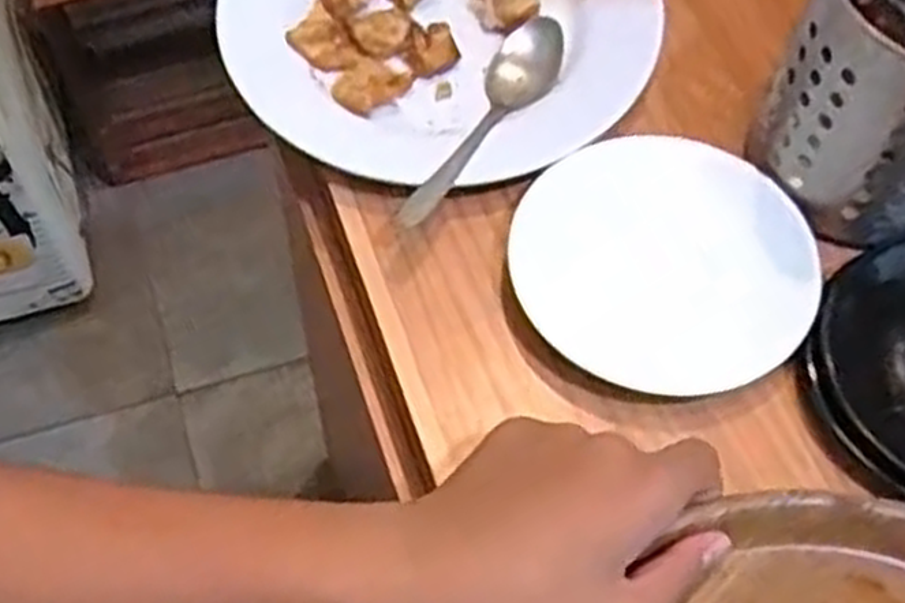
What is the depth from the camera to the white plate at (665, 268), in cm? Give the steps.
Edges: (506, 268), (820, 268)
Actual span across the view ≈ 15.6 cm
Span in pixels = 820 - 506 = 314 px
Focal length ≈ 1050 px
Distance = focal length × actual span / span in pixels = 1050 × 15.6 / 314 = 52.2 cm
